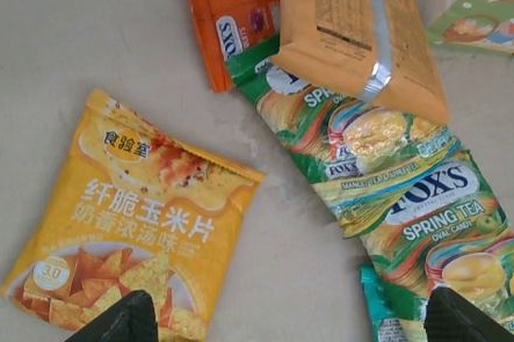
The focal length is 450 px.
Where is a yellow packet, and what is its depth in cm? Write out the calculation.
Location: (138, 222)
Edge pixels: (51, 195), (226, 276)
Apparent size = √((226 − 51)² + (276 − 195)²) = 193 px
Physical size ≈ 12.7 cm
Distance = focal length × physical size / apparent size = 450 × 12.7 / 193 = 29.6 cm
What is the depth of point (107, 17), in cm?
35.1
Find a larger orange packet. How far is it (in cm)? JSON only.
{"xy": [347, 7], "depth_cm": 30.2}
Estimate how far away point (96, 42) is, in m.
0.34
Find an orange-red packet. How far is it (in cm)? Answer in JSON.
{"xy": [229, 1], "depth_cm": 35.6}
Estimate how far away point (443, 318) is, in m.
0.08
